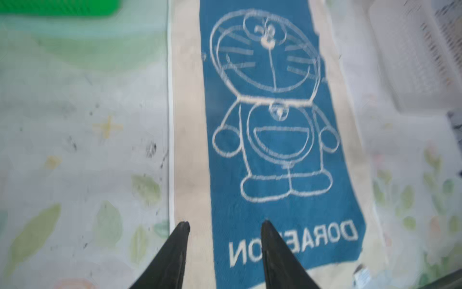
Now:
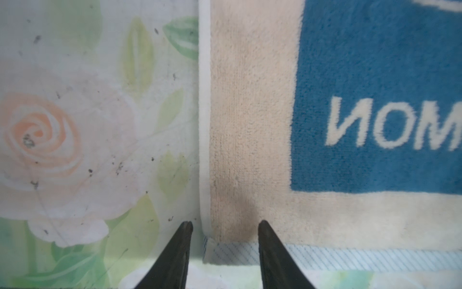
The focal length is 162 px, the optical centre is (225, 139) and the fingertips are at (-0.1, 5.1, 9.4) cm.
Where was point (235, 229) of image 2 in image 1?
out of view
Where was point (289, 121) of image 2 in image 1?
[212, 260]
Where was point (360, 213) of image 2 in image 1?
out of view
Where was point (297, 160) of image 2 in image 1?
[218, 278]
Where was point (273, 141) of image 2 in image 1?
[207, 271]
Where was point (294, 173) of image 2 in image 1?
[218, 286]
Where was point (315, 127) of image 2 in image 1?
[224, 259]
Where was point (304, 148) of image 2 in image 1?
[221, 271]
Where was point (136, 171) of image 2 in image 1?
out of view
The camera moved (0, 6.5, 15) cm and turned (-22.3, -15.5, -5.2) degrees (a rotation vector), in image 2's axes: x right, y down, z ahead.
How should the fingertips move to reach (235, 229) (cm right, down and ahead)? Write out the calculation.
Match in image 1: out of view, so can't triangulate
Estimated depth ≈ 10.5 cm
Right of the camera ≈ 0.7 cm
Down from the camera ≈ 5.4 cm
Offset = (right, down, depth) - fingertips = (0.7, 5.4, 10.5) - (-0.1, 5.1, 9.4) = (0.8, 0.3, 1.1) cm
Is that point where the fingertips would close? maybe
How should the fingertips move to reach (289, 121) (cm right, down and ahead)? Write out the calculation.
Match in image 1: (212, 260)
Lens distortion: small, but non-square pixels can throw off triangulation
Estimated depth ≈ 9.4 cm
Right of the camera = (x - centre x) · depth / focal length = (289 - 225) · 9.4 / 162 = 3.7 cm
Down from the camera = (y - centre y) · depth / focal length = (121 - 139) · 9.4 / 162 = -1.0 cm
Offset = (right, down, depth) - fingertips = (3.7, -1.0, 9.4) - (-0.1, 5.1, 9.4) = (3.8, -6.1, 0.0) cm
Is that point where the fingertips would close? no
